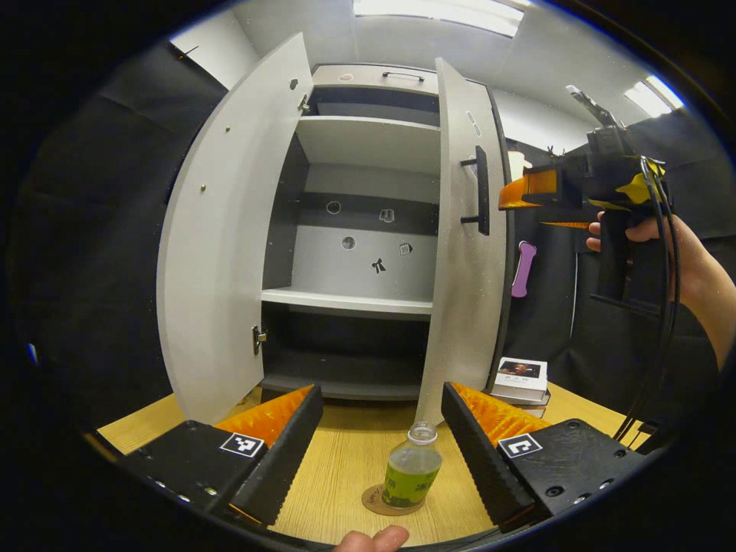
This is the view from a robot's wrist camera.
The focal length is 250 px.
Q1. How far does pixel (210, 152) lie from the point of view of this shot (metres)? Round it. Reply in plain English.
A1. In camera coordinates, pixel (210, 152) has a depth of 0.18 metres.

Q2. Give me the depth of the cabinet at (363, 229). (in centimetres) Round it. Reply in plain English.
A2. The range from the camera to the cabinet at (363, 229) is 69 centimetres.

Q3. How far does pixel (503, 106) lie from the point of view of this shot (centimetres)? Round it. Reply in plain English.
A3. The camera is separated from pixel (503, 106) by 95 centimetres.

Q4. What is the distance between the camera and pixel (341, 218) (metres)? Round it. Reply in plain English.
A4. Looking through the camera, pixel (341, 218) is about 0.68 metres away.

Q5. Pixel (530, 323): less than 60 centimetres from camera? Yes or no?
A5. no

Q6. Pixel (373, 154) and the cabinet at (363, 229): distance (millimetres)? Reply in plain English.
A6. Pixel (373, 154) and the cabinet at (363, 229) are 243 millimetres apart.

